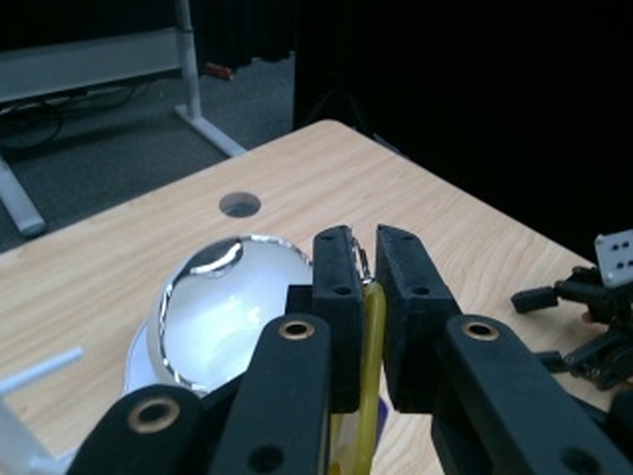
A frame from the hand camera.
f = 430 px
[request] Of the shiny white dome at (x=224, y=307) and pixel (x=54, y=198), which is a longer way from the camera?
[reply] pixel (x=54, y=198)
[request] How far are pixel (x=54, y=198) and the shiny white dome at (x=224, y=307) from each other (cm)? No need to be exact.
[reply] 135cm
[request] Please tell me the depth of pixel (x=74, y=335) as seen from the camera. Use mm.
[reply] 370mm
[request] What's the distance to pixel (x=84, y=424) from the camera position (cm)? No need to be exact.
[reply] 32cm
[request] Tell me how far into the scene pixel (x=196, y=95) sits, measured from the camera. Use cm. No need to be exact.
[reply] 178cm
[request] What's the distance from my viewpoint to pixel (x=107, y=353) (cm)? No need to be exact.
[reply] 36cm
